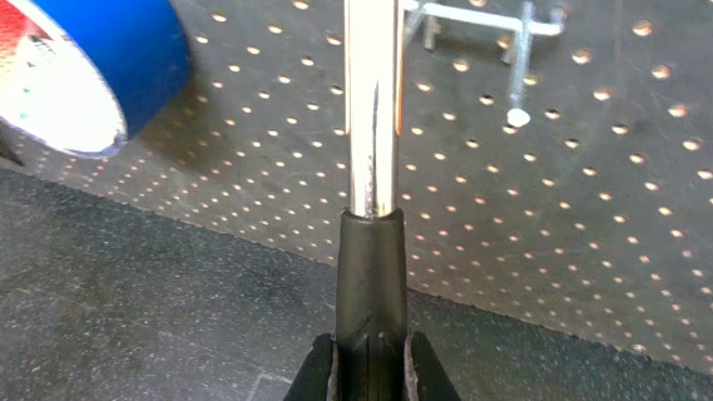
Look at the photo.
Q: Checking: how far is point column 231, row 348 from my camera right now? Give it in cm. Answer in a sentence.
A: The camera is 30.6 cm from point column 231, row 348.
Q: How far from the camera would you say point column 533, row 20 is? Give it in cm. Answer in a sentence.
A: The depth is 13.6 cm.
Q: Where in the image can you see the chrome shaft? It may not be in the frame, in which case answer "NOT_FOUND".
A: column 371, row 134
